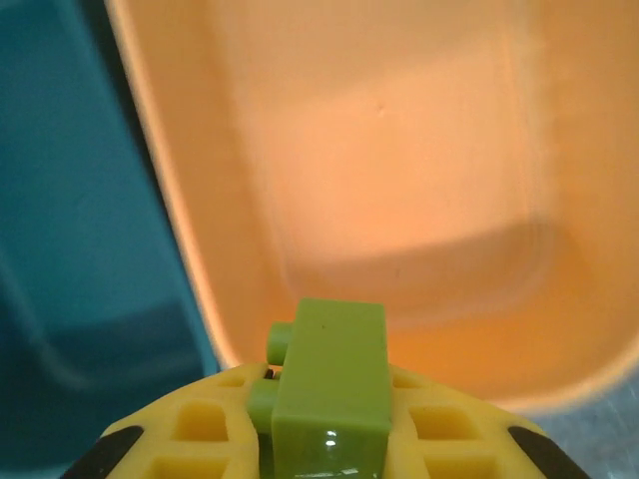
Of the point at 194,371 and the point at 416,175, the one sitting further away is the point at 194,371.
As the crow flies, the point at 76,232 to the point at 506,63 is 0.241 m.
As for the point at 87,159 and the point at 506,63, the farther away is the point at 87,159.
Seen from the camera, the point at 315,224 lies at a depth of 0.201 m.
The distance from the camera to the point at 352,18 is 0.177 m.
